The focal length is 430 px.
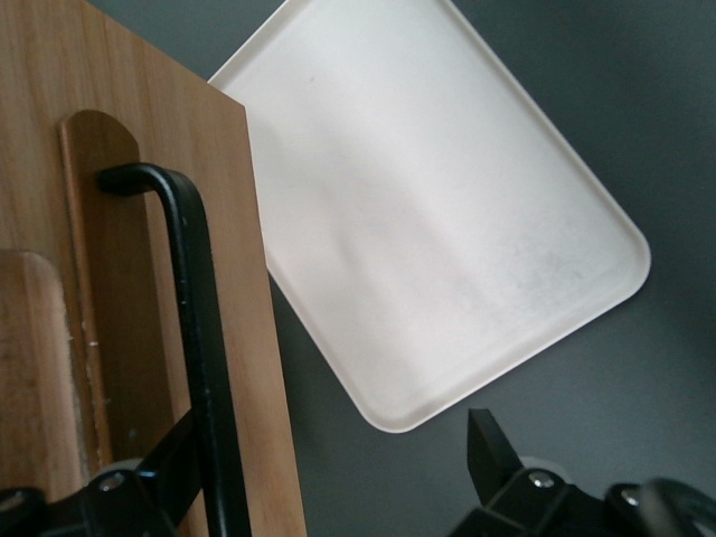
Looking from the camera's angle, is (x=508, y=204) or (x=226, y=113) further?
(x=508, y=204)

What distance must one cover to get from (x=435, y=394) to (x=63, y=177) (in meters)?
0.322

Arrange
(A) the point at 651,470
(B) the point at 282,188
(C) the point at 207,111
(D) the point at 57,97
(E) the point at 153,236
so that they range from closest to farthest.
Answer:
1. (D) the point at 57,97
2. (E) the point at 153,236
3. (C) the point at 207,111
4. (A) the point at 651,470
5. (B) the point at 282,188

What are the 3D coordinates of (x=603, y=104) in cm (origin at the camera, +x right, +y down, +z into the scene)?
(18.6, -12.7, 33.0)

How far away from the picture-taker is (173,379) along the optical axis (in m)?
0.157

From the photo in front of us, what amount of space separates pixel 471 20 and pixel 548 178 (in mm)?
148

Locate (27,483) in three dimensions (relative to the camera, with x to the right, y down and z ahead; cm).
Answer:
(-9.2, 5.9, 11.7)

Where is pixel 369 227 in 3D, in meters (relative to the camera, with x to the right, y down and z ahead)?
(0.006, -0.037, 0.392)

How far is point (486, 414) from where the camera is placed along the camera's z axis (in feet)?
0.436

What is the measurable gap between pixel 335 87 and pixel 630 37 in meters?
0.241

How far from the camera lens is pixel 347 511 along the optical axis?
408mm

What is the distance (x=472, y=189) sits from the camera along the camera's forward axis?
364 millimetres

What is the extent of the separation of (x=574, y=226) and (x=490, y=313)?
9.6 centimetres

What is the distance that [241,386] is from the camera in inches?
7.44

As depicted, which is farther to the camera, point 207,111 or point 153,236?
point 207,111

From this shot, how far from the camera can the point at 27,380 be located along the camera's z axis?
120 mm

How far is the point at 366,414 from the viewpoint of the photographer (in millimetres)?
391

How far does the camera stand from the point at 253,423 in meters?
0.191

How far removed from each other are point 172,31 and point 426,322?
400 mm

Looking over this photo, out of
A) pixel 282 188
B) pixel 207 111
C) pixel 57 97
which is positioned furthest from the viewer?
pixel 282 188

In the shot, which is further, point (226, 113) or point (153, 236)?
point (226, 113)

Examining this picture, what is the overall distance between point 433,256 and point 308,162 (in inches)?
5.86

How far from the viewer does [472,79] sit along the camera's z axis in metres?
0.360
